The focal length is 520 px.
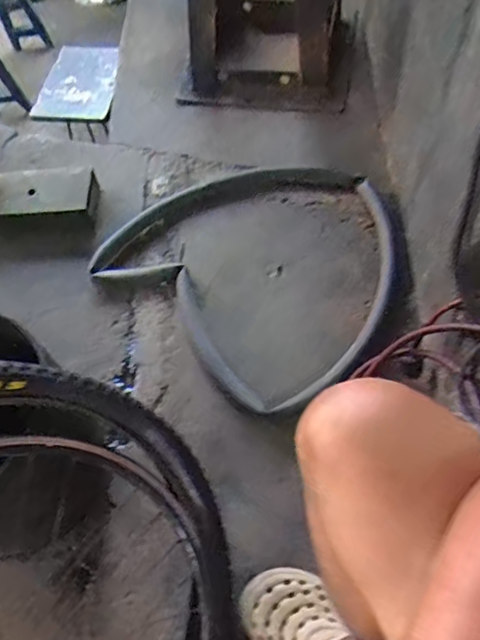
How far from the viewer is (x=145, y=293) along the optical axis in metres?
1.05

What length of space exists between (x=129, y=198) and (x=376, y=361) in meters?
0.71

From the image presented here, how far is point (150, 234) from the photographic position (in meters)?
1.11

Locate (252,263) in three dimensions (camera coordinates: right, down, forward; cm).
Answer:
(2.4, -11.3, 103.4)

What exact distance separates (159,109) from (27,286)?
1.832 feet

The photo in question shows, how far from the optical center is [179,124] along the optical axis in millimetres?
1294

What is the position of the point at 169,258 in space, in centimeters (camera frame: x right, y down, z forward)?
(-15.0, -13.0, 109.0)

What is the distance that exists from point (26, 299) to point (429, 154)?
793 mm

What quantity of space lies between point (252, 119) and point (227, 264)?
1.305 feet

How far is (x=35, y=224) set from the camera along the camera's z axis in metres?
1.10

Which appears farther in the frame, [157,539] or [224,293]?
[224,293]

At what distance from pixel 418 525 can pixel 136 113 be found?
1.22 meters

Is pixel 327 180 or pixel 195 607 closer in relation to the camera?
pixel 195 607

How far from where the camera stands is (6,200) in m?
1.11

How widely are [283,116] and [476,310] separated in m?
0.66

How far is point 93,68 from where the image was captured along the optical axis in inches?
73.60

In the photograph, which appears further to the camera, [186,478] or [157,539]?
[157,539]

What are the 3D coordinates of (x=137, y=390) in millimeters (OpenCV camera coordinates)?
(-190, 132, 954)

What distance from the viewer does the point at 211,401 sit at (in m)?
0.92

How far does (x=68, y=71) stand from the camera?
1925 millimetres

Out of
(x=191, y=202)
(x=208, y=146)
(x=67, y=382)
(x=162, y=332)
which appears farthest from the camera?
(x=208, y=146)

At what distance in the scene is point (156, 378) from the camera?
95.8 cm

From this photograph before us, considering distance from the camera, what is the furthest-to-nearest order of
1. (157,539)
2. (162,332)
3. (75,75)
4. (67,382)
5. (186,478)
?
(75,75)
(162,332)
(157,539)
(186,478)
(67,382)
